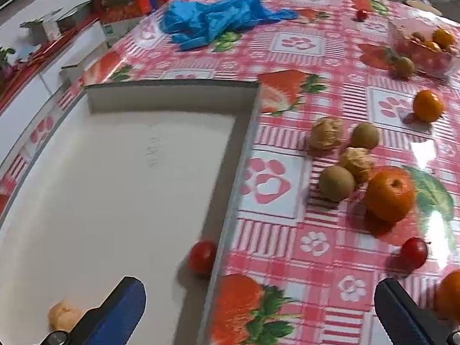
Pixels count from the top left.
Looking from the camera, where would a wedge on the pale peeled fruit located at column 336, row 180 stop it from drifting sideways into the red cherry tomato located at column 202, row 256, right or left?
left
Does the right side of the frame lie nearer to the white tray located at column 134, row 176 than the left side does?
no
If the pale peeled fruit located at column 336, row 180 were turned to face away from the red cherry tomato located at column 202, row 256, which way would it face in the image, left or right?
right
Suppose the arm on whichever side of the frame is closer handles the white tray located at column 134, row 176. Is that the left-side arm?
yes
